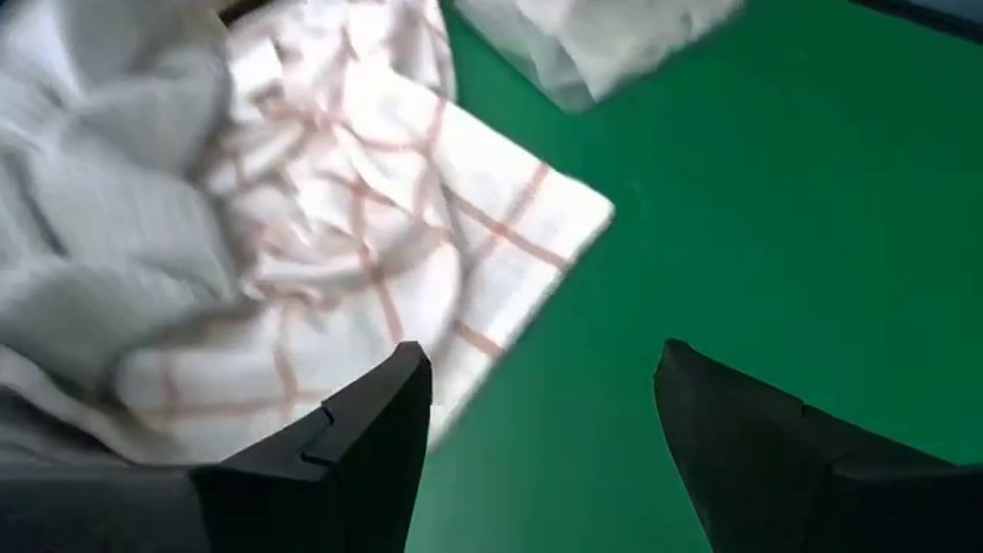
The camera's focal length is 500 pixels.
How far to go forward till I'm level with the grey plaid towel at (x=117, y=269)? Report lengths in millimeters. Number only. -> 119
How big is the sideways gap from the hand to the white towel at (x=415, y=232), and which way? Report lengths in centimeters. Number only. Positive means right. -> -5.1
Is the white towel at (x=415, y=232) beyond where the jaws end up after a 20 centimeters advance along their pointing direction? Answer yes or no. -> No
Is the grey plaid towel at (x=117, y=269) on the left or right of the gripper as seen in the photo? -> left
